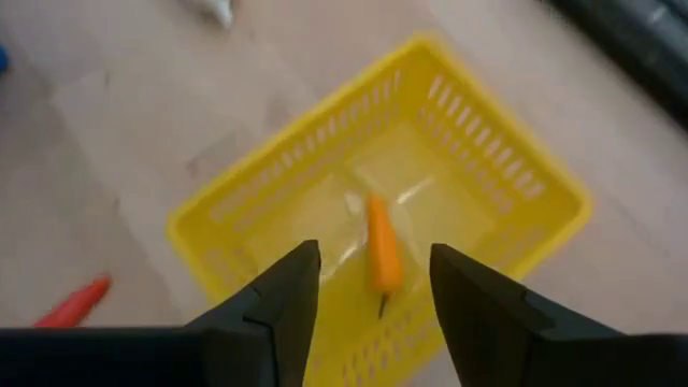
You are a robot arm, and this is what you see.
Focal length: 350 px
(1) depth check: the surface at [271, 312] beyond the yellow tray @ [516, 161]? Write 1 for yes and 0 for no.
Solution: 0
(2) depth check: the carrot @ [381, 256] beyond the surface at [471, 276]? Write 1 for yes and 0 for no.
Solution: 1
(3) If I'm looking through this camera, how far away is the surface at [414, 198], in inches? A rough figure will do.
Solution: 8
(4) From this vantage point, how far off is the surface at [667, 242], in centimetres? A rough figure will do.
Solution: 19
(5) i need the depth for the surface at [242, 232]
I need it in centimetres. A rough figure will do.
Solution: 19
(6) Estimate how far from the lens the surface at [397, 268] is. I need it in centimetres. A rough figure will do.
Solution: 18
